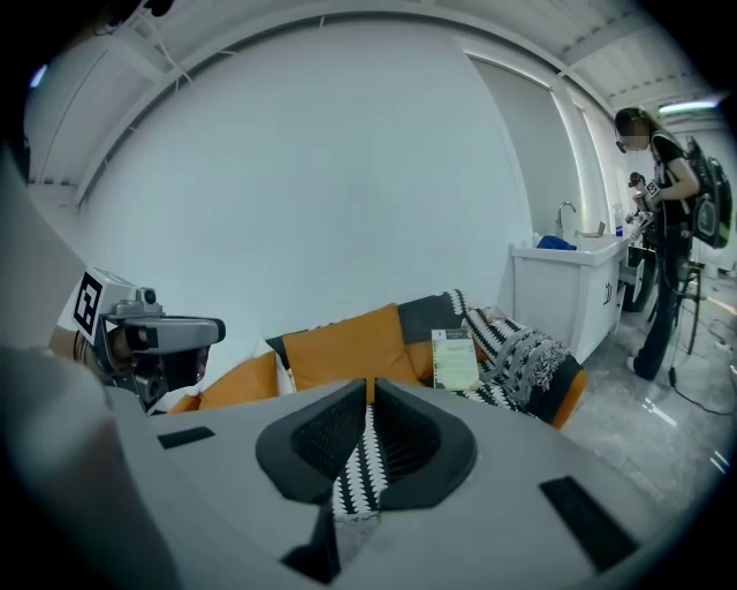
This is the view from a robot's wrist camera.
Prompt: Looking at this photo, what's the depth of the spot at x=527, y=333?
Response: About 18.8 inches

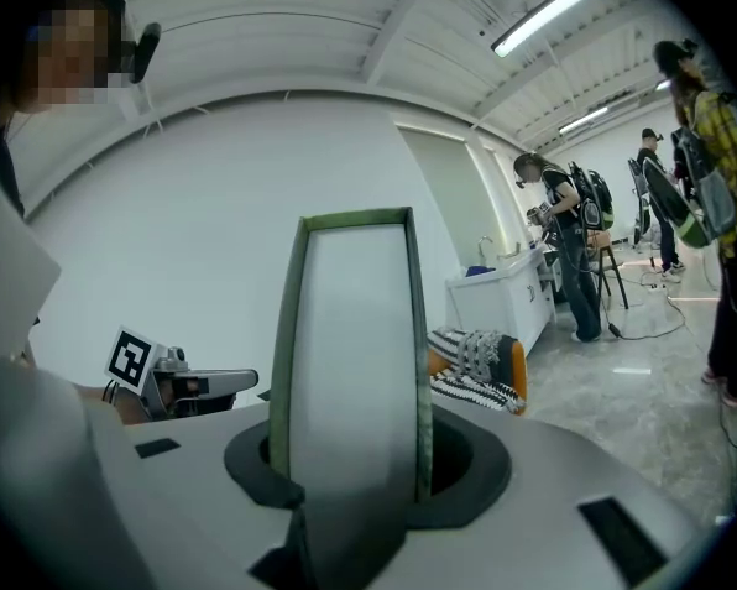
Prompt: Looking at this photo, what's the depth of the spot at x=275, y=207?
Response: About 38.6 inches

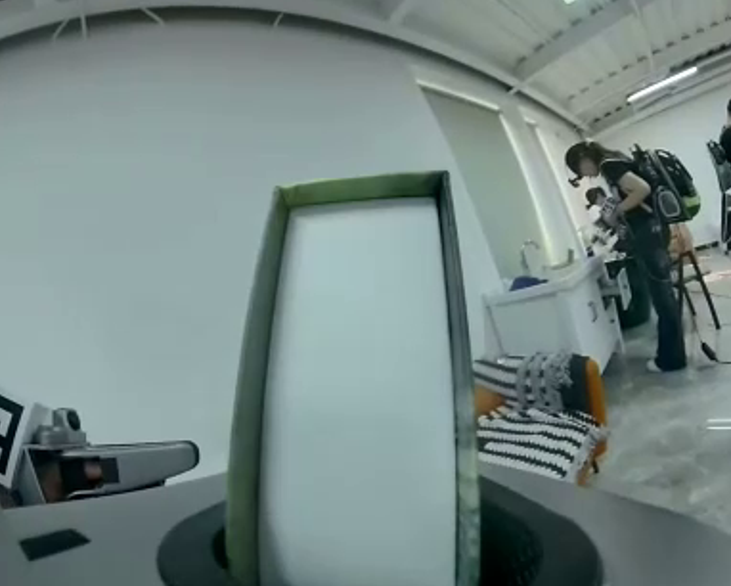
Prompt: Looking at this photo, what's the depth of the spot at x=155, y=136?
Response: About 36.5 inches

